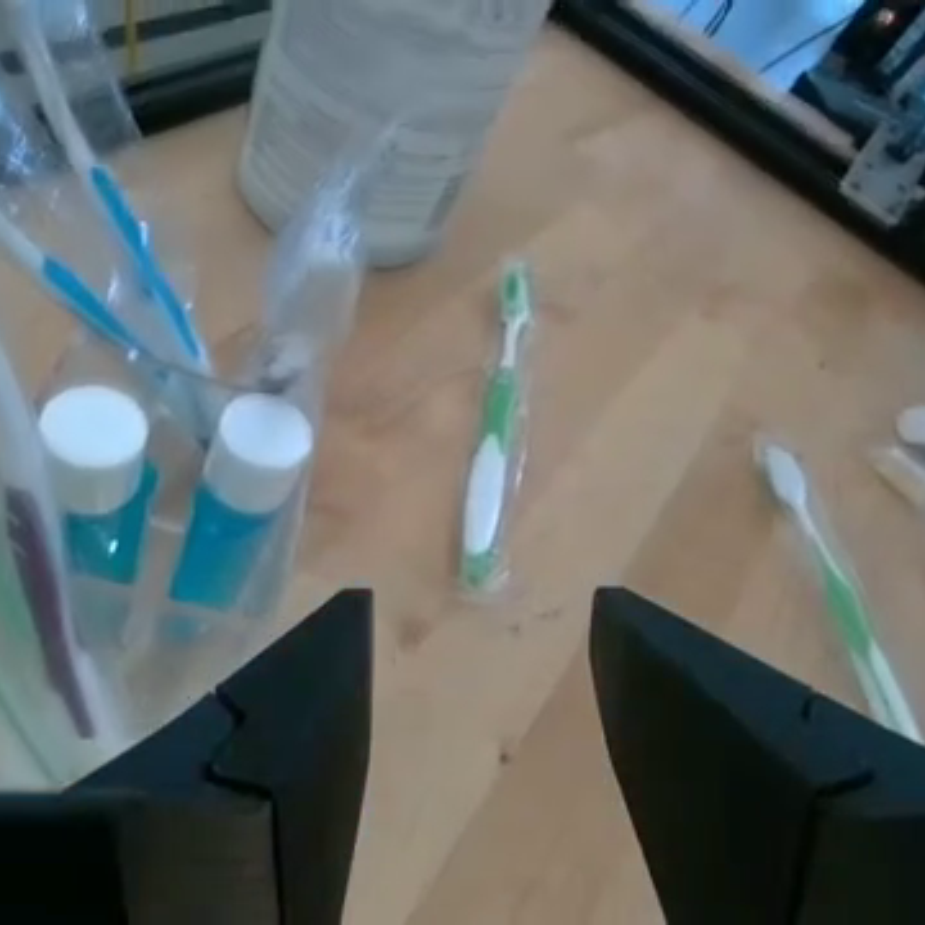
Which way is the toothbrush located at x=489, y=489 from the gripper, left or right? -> Right.
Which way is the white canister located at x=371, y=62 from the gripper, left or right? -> Left.
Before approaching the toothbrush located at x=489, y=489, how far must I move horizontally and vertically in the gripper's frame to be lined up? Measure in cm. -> Right by 2.3 centimeters, down by 6.3 centimeters.
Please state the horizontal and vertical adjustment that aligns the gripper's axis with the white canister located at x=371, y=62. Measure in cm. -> Left by 2.3 centimeters, up by 9.3 centimeters.
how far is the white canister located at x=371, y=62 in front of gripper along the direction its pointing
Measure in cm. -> About 25.2 centimeters.
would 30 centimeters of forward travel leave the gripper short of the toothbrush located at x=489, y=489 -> No.
